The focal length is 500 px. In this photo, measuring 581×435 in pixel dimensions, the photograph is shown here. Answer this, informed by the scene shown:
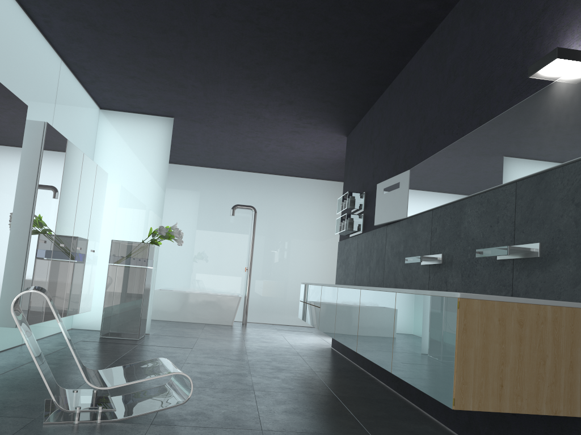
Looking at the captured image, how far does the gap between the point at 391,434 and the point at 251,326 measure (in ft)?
25.9

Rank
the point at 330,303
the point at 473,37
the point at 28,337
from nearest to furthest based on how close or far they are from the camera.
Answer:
the point at 28,337 < the point at 473,37 < the point at 330,303

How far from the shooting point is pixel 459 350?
7.95 ft

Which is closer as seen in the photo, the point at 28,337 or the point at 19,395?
the point at 28,337

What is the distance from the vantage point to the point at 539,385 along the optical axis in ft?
8.06

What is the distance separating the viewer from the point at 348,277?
25.9ft

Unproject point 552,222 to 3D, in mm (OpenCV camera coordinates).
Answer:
(1531, -36, 2941)

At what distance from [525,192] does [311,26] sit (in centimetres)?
312

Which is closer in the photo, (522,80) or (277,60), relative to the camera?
(522,80)

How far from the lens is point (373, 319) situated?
383 cm

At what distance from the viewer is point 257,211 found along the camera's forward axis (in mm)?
12732

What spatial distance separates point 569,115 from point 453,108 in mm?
1786

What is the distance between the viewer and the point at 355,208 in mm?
7416

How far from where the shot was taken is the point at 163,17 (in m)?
5.42

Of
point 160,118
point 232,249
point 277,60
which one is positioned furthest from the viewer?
point 232,249

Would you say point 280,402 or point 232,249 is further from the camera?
point 232,249

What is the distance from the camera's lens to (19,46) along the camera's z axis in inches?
216

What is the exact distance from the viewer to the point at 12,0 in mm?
5251

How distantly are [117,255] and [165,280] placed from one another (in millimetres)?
4650

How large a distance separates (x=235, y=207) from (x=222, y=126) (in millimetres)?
3057

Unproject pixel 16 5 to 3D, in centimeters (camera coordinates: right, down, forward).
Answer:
(-291, -237, 534)

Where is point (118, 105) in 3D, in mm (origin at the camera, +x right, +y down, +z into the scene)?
(-2896, -2079, 8460)

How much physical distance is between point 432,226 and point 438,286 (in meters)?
0.60
